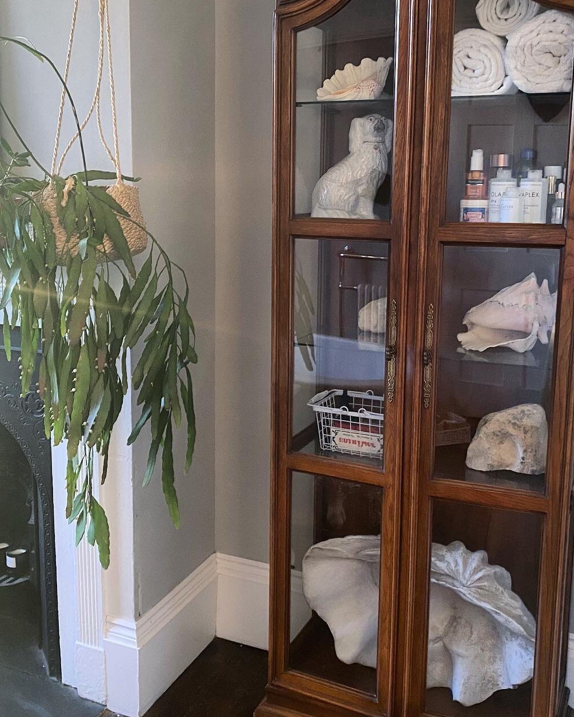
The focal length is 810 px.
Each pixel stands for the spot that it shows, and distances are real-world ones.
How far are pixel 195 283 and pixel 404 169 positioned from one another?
745 mm

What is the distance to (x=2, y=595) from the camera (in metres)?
2.47

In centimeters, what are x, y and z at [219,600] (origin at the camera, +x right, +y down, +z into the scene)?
(-21, 73, 249)

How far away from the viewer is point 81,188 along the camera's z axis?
1532mm

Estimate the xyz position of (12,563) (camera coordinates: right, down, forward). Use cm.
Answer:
(-81, 61, 241)

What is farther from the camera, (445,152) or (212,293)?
(212,293)

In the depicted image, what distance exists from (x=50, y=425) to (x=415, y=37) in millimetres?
1082

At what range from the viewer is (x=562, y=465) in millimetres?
1706

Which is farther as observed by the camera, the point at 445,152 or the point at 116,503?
the point at 116,503

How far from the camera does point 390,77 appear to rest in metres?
1.69

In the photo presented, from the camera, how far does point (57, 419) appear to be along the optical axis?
160 cm

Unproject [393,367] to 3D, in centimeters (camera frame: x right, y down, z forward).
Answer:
(23, 2, 177)

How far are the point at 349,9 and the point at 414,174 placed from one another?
0.39 meters

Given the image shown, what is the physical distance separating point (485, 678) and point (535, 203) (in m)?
1.08

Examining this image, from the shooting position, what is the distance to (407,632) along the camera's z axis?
1.88m

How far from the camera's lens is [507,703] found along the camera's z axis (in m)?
1.88

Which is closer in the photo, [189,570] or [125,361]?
[125,361]

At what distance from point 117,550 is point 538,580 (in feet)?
3.31

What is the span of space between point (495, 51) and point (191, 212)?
2.88 ft

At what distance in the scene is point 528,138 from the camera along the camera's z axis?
165cm

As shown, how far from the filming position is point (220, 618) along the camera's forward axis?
8.21ft
